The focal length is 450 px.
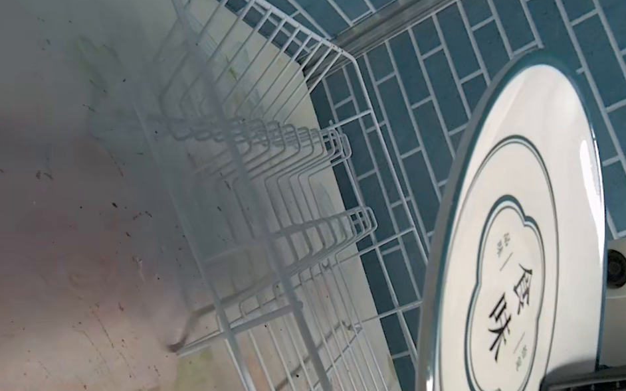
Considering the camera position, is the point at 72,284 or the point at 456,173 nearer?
the point at 456,173

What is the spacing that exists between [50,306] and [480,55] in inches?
24.41

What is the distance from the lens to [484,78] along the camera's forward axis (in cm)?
65.8

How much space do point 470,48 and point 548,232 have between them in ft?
1.80

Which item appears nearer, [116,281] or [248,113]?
[116,281]

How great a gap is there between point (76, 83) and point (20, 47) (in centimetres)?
3.4

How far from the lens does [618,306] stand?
228mm

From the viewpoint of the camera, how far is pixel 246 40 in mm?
583

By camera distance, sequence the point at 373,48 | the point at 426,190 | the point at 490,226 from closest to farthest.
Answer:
the point at 490,226 → the point at 426,190 → the point at 373,48

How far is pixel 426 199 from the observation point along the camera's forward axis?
0.68m

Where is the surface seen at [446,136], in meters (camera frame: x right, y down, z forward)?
(0.206, -0.080, 0.674)

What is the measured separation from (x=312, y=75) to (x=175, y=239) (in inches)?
19.48

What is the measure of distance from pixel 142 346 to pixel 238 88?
1.004 feet

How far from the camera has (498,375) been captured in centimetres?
15.2

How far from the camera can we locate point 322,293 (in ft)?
1.65

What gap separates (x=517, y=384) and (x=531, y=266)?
45 millimetres

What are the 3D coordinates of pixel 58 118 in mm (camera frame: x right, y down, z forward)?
(-157, -43, 304)

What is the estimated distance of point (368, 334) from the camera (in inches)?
22.30

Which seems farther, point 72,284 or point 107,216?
point 107,216

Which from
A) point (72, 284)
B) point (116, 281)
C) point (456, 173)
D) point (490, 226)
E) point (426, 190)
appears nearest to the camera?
point (456, 173)

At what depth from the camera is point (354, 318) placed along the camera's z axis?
1.795 feet

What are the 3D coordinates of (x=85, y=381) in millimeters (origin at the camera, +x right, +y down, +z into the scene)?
(-121, 95, 248)

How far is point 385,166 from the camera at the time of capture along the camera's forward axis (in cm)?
71.5
